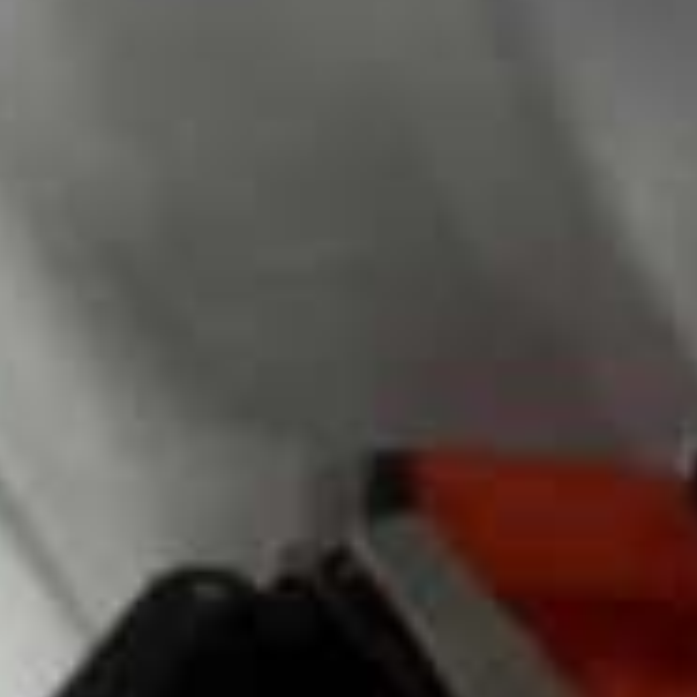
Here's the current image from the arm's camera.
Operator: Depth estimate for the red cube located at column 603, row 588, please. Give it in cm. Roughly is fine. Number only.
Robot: 12
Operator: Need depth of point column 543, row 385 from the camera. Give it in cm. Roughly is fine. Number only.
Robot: 17
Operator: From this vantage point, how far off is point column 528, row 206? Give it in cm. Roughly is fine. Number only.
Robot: 16
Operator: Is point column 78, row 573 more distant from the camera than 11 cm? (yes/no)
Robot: yes
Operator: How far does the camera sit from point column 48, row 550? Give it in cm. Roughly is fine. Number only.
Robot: 18
